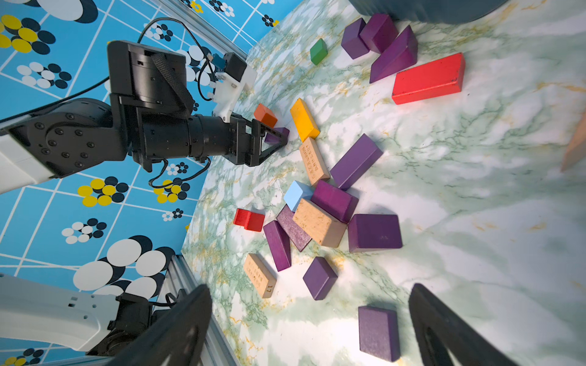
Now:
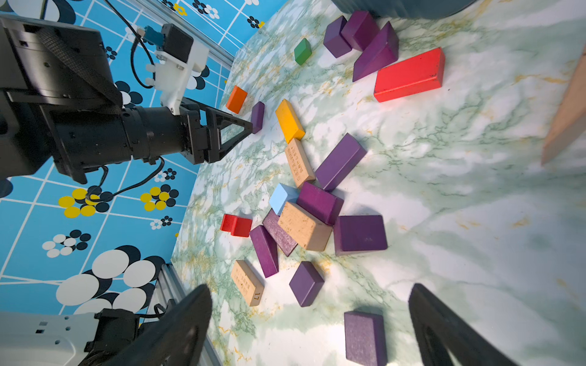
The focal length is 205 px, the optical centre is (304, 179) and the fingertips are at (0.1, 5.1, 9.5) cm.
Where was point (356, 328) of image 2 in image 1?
[370, 322]
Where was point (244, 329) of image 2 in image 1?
[255, 320]
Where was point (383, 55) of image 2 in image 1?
[402, 59]
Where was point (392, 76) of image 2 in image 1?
[410, 79]
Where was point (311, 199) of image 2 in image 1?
[326, 197]
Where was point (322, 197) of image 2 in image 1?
[337, 195]
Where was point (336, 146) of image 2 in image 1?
[352, 147]
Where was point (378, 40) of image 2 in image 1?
[398, 43]
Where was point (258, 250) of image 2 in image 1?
[271, 244]
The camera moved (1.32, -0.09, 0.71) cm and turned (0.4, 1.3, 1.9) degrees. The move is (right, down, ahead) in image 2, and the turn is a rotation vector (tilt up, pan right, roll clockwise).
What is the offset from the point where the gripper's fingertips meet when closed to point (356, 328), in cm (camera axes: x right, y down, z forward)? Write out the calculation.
In image 1: (370, 322)
Lens distortion: small
With the camera's turn undone = (370, 322) rotated by (-0.4, -1.3, -1.9) degrees = (370, 321)
Disparity in x = 370 - 356 = 14 px
Pixels from centre = 370 - 304 = 66 px
Depth = (focal length * move right - pixels from centre * move ahead) / disparity = (205 * 1.32 - 66 * 0.71) / 14 = (270.6 - 46.86) / 14 = 223.74 / 14 = 16.0 cm
Right of the camera: about 4.0 cm
Down from the camera: about 10.9 cm
From the fingertips = (right, down, depth) - fingertips = (4.0, 10.9, 16.0) - (0.1, 5.1, 9.5) = (3.9, 5.8, 6.5) cm
If I closed now, would that point be between the fingertips? no
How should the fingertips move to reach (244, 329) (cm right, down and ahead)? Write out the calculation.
In image 1: (255, 320)
Lens distortion: small
With the camera's turn undone = (255, 320) rotated by (-0.4, -1.3, -1.9) degrees = (255, 325)
Disparity in x = 255 - 244 = 11 px
Pixels from centre = 255 - 304 = -49 px
Depth = (focal length * move right - pixels from centre * move ahead) / disparity = (205 * 1.32 - (-49) * 0.71) / 11 = (270.6 - (-34.79)) / 11 = 305.39 / 11 = 27.8 cm
Right of the camera: about -8.2 cm
Down from the camera: about 19.1 cm
From the fingertips = (right, down, depth) - fingertips = (-8.2, 19.1, 27.8) - (0.1, 5.1, 9.5) = (-8.3, 14.0, 18.3) cm
If I closed now, would that point be between the fingertips? no
